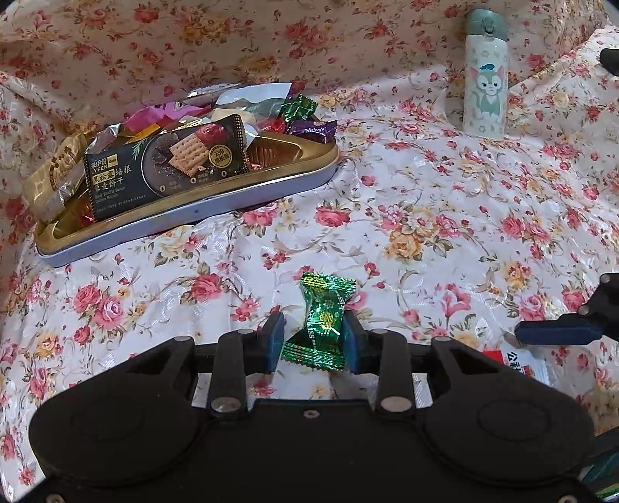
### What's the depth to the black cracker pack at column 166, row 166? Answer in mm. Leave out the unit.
195

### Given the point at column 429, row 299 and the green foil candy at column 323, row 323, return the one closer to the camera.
green foil candy at column 323, row 323

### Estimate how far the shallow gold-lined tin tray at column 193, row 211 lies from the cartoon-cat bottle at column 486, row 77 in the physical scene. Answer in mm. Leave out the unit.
388

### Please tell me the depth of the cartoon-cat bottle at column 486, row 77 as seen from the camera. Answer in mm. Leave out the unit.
281

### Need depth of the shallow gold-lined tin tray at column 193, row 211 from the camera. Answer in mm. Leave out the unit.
207

